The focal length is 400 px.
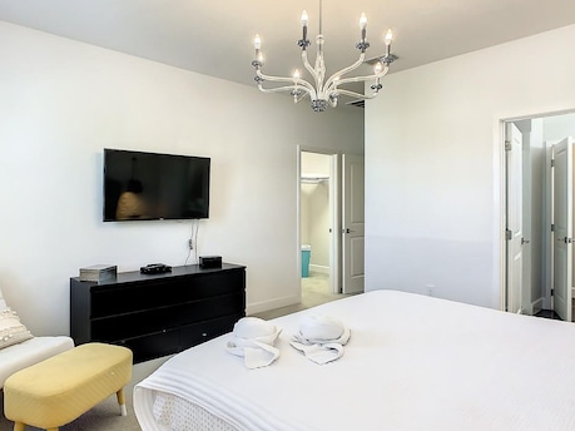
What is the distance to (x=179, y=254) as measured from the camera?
3957 mm

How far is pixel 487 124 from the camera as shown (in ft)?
12.2

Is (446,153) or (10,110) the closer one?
(10,110)

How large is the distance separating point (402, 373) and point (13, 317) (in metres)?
2.39

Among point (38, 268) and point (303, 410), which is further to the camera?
point (38, 268)

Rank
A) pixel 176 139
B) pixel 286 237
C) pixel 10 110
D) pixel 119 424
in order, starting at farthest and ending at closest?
pixel 286 237, pixel 176 139, pixel 10 110, pixel 119 424

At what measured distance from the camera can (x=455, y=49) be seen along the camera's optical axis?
3.69 metres

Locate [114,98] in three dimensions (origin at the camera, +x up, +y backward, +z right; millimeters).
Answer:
(1050, -3476, -1556)

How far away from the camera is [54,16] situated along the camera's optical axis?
279cm

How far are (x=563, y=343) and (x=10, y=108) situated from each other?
3.75 metres

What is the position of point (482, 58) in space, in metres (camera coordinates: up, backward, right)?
(1.38, -3.73, 1.70)

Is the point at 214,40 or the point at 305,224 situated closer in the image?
the point at 214,40

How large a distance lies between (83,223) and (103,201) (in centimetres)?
25

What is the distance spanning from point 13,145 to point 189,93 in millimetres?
1741

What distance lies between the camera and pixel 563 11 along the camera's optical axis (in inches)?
121

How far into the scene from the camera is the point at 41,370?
6.43 ft

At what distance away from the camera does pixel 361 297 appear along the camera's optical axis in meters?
2.72

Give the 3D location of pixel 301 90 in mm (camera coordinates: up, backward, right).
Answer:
(738, -2410, 73)

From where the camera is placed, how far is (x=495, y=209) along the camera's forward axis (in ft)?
12.1

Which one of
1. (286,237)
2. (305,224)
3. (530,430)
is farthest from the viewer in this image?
(305,224)

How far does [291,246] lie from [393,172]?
1537mm

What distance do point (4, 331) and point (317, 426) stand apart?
84.3 inches

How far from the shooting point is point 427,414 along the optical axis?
1.24 m
